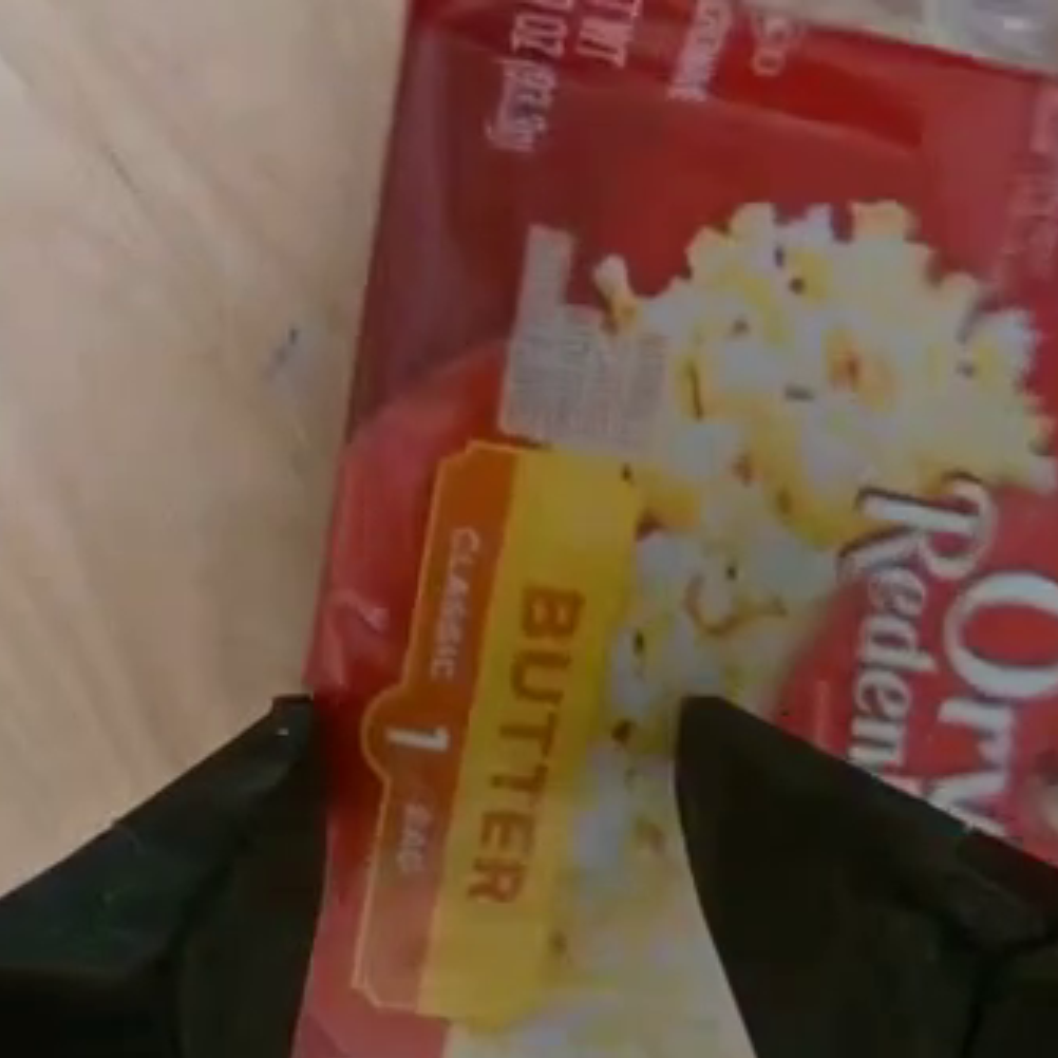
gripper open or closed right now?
The gripper is open, with a clear gap between its two jaws.

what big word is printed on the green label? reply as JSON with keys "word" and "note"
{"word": "BUTTER", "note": "the label is yellow and orange, not green"}

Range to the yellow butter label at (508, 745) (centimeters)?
10.6

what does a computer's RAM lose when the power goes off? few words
Its stored data

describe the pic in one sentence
Two black gripper jaws are in front of a red Orville Redenbacher butter popcorn package lying on a light wood-look surface.

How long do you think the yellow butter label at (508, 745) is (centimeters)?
6.1

